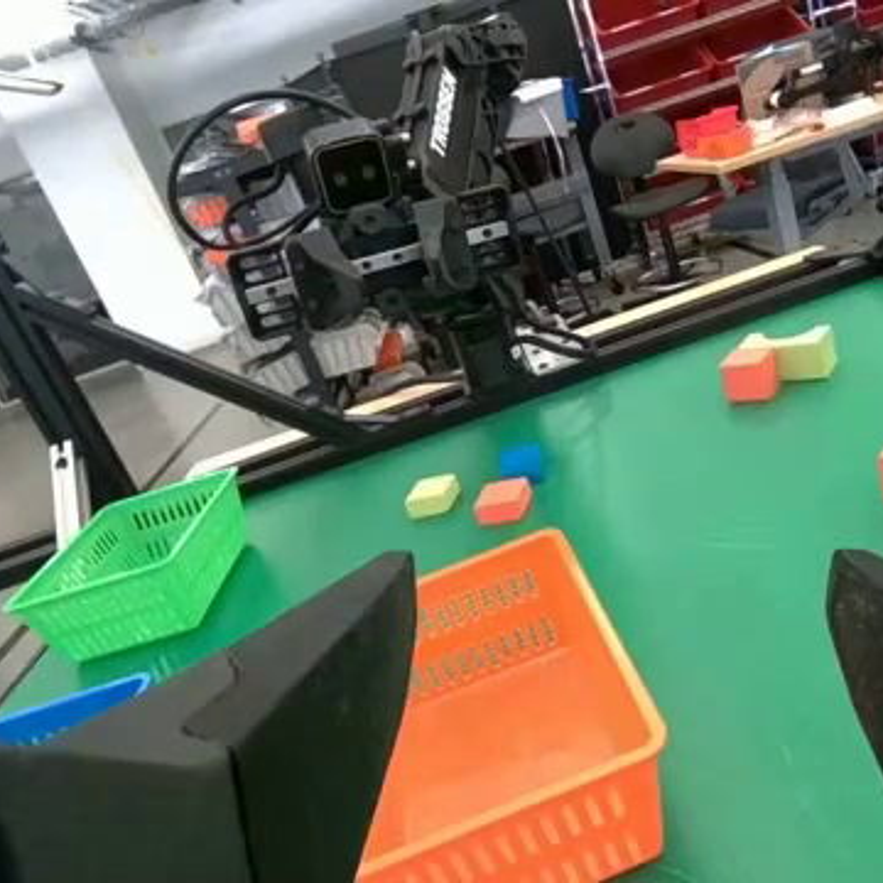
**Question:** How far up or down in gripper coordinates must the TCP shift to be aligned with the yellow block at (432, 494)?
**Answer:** Down 16.9 cm

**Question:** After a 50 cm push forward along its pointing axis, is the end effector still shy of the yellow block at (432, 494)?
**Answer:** Nope

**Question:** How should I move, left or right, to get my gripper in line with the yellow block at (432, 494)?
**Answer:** Left

